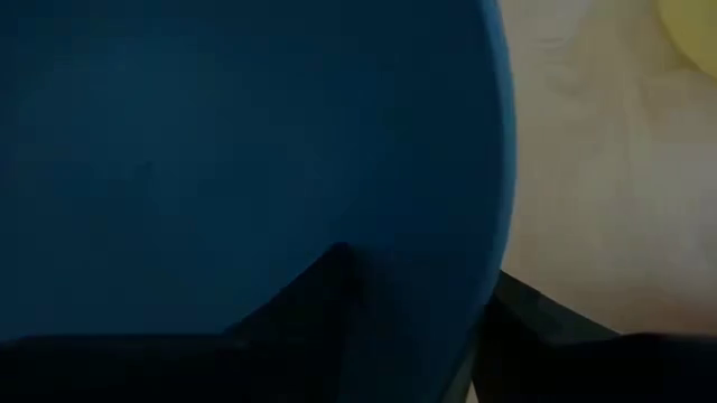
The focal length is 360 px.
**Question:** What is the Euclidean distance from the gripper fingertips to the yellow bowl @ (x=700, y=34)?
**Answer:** 7.9 inches

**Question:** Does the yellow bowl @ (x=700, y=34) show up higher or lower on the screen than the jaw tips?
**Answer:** higher

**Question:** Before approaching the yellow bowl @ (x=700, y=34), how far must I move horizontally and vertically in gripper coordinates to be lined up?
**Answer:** right: 6.2 inches, up: 2.8 inches

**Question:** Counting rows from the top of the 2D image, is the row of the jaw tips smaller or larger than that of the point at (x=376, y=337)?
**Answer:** smaller

